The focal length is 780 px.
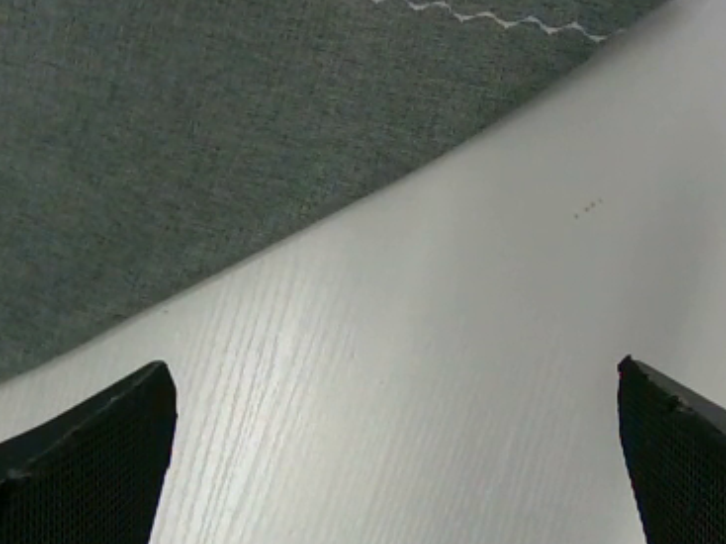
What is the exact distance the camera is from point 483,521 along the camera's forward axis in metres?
0.326

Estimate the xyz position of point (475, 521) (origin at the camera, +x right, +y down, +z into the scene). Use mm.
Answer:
(48, 106, 326)

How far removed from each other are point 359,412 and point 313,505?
0.046 meters

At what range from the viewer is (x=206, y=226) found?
1.196 feet

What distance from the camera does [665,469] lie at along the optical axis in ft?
0.391

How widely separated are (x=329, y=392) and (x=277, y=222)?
0.081 m

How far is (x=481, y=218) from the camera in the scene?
336 millimetres

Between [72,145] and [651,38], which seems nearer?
[651,38]

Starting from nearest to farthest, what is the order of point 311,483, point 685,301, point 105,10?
point 685,301
point 311,483
point 105,10

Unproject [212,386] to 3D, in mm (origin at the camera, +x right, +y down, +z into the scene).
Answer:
(-69, 53, 360)

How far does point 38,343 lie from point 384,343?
0.563 ft

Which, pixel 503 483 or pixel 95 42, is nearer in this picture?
pixel 503 483

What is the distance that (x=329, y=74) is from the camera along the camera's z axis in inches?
13.94

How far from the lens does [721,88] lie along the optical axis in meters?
0.316

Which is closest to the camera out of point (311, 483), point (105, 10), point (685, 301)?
point (685, 301)

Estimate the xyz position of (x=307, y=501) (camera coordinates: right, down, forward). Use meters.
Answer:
(-0.024, 0.102, 0.345)

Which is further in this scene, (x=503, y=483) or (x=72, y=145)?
(x=72, y=145)

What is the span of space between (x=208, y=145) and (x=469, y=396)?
16.8cm

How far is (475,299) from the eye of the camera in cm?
33.4

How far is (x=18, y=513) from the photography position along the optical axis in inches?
3.53

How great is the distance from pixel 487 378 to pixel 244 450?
4.52 inches

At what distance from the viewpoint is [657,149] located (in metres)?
0.321

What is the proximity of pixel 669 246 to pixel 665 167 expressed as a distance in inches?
1.32
